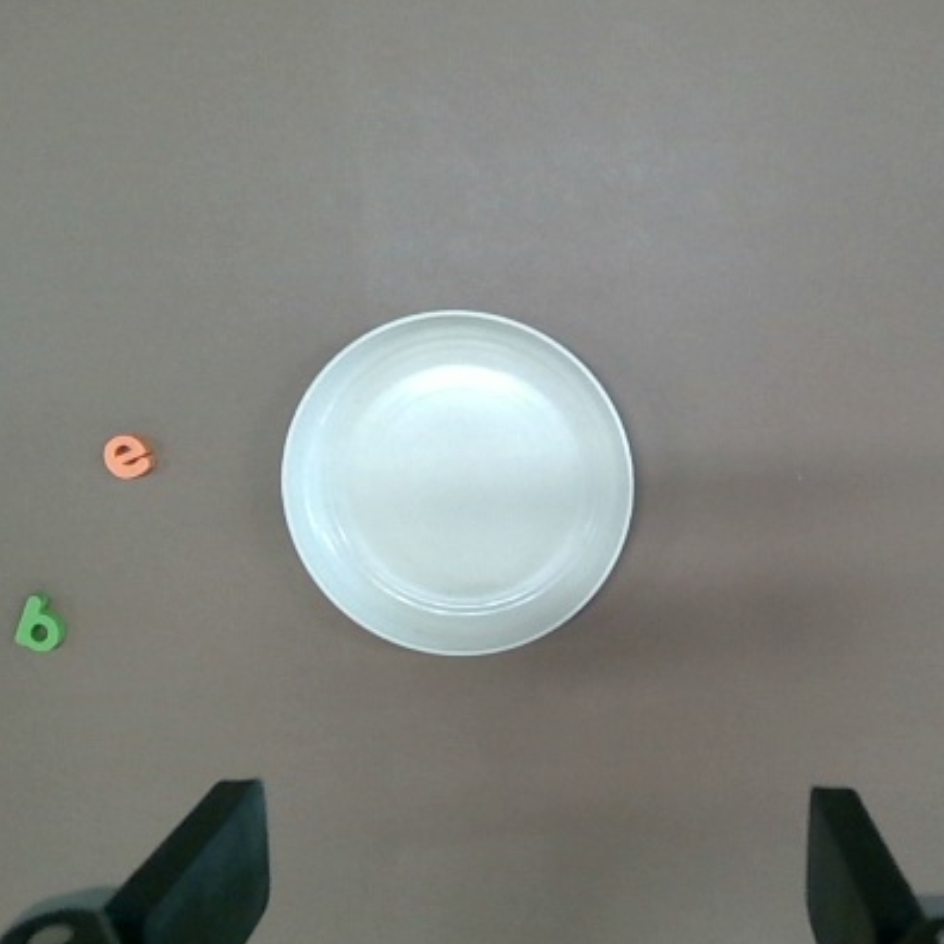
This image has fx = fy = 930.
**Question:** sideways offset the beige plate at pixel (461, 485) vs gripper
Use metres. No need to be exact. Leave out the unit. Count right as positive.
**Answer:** -0.07

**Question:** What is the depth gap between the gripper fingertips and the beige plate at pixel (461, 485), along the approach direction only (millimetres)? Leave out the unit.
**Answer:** 384

